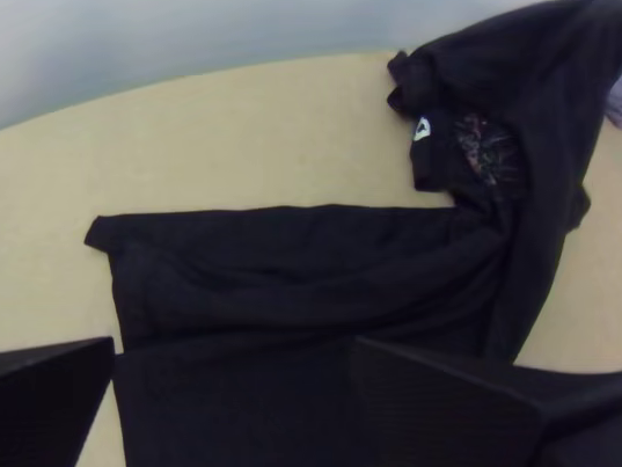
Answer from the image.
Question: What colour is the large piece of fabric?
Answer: Black or very dark navy

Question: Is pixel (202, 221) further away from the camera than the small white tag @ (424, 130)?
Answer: No

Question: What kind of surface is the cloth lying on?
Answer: A plain beige, flat surface

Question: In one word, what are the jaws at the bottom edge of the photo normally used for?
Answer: Gripping

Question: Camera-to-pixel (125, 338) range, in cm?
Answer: ~28.4 cm

